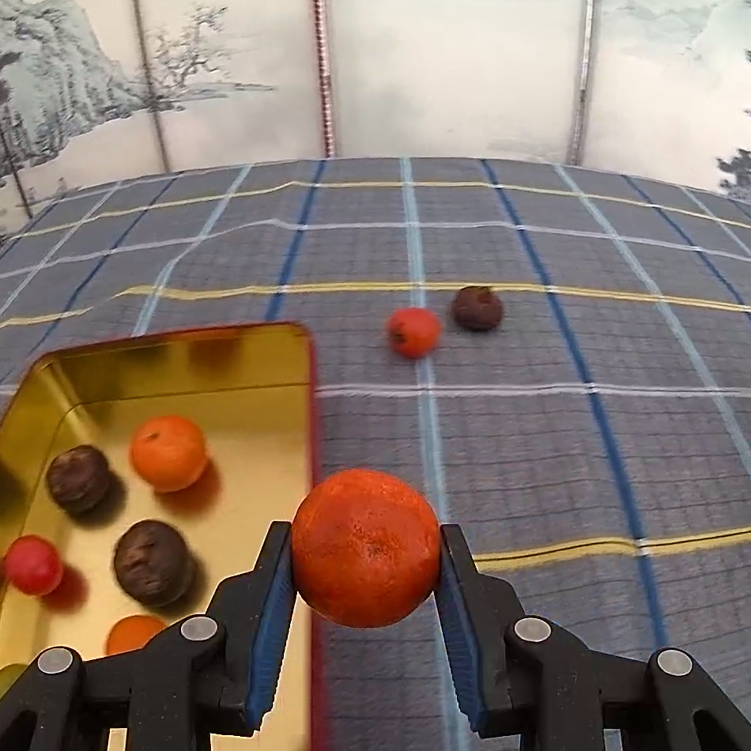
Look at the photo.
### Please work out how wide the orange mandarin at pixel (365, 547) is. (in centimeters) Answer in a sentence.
To fit around the orange mandarin at pixel (365, 547), the fingers should spread 3.2 cm.

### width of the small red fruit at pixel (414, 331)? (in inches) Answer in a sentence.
The small red fruit at pixel (414, 331) has a width of 1.3 in.

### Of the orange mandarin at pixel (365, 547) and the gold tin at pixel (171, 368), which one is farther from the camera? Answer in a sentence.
Of the gold tin at pixel (171, 368) and the orange mandarin at pixel (365, 547), the one with the larger depth is the gold tin.

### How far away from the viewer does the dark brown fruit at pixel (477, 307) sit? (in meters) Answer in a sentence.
The dark brown fruit at pixel (477, 307) sits 0.310 m from the camera.

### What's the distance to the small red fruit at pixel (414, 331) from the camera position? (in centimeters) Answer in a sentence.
Relative to the camera, the small red fruit at pixel (414, 331) sits at a depth of 28.8 cm.

